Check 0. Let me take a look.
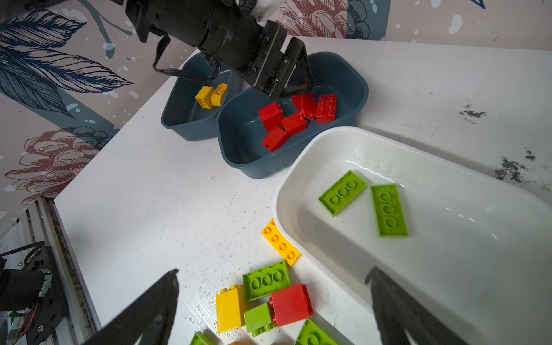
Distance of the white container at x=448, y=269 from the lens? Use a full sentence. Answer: The distance from the camera to the white container at x=448, y=269 comes out to 212 millimetres.
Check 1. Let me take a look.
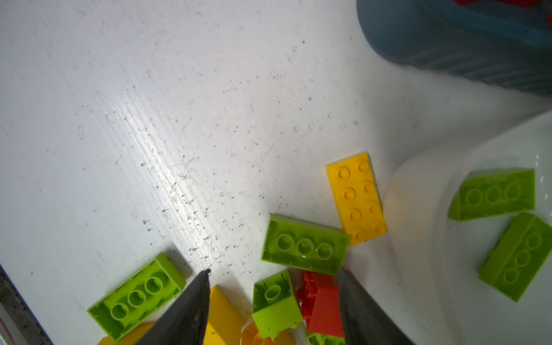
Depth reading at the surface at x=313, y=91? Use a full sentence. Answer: The surface at x=313, y=91 sits 151 millimetres from the camera.
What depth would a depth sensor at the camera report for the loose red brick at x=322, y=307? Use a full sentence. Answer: From the lens, the loose red brick at x=322, y=307 is about 136 millimetres away.
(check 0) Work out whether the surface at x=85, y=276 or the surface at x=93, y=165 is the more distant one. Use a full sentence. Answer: Measured from the camera, the farther of the surface at x=85, y=276 and the surface at x=93, y=165 is the surface at x=93, y=165.
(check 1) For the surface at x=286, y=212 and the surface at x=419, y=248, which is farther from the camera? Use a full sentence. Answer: Of the surface at x=286, y=212 and the surface at x=419, y=248, the more distant from the viewpoint is the surface at x=286, y=212.
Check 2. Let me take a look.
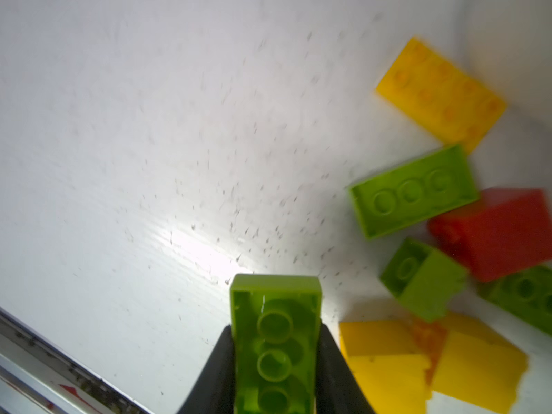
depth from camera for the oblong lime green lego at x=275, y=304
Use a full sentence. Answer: Seen from the camera, the oblong lime green lego at x=275, y=304 lies at a depth of 78 millimetres.
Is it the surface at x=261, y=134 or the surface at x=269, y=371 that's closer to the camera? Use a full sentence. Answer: For the surface at x=261, y=134 versus the surface at x=269, y=371, closer to the camera is the surface at x=269, y=371.
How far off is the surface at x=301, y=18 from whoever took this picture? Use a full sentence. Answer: The scene depth at the surface at x=301, y=18 is 143 millimetres.
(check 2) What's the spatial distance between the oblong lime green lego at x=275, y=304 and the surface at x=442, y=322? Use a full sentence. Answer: The straight-line distance between the oblong lime green lego at x=275, y=304 and the surface at x=442, y=322 is 103 millimetres.
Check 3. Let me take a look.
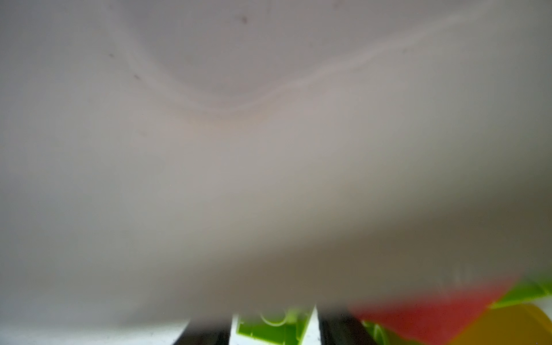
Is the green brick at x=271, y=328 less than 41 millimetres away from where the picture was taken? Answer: no
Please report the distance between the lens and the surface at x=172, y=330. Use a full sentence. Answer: The depth of the surface at x=172, y=330 is 118 millimetres.
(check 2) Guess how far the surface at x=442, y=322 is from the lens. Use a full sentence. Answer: The photo places the surface at x=442, y=322 at a depth of 124 millimetres.
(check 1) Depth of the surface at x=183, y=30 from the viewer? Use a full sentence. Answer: The surface at x=183, y=30 has a depth from the camera of 142 millimetres.
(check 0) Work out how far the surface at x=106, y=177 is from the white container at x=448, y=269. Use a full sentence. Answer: The Euclidean distance from the surface at x=106, y=177 to the white container at x=448, y=269 measures 697 millimetres.
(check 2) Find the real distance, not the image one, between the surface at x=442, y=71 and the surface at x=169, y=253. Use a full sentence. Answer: Measured point to point, the surface at x=442, y=71 and the surface at x=169, y=253 are 199 millimetres apart.
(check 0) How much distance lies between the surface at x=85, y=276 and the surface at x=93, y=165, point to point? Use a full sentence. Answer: Measured in 3D, the distance from the surface at x=85, y=276 to the surface at x=93, y=165 is 309 millimetres.
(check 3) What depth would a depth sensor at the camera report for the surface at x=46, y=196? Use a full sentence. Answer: The surface at x=46, y=196 has a depth from the camera of 97 millimetres.
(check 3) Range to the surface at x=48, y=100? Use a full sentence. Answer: The depth of the surface at x=48, y=100 is 79 millimetres.
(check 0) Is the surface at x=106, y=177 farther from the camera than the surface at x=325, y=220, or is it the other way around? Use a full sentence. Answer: Comparing how far the surface at x=106, y=177 and the surface at x=325, y=220 are from the camera, the farther is the surface at x=106, y=177.
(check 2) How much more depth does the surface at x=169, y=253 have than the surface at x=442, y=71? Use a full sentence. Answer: Seen from the camera, the surface at x=169, y=253 lies further off than the surface at x=442, y=71 by about 38 millimetres.
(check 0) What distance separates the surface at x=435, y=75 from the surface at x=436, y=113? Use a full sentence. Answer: The direct distance between the surface at x=435, y=75 and the surface at x=436, y=113 works out to 81 millimetres.
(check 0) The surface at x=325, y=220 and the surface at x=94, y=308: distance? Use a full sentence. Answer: As the crow flies, the surface at x=325, y=220 to the surface at x=94, y=308 is 419 millimetres.
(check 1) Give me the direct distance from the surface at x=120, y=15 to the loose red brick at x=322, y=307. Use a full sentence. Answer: Taking depth into account, the surface at x=120, y=15 and the loose red brick at x=322, y=307 are 244 millimetres apart.
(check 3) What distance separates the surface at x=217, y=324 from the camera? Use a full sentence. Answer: The camera sees the surface at x=217, y=324 at a depth of 73 millimetres.
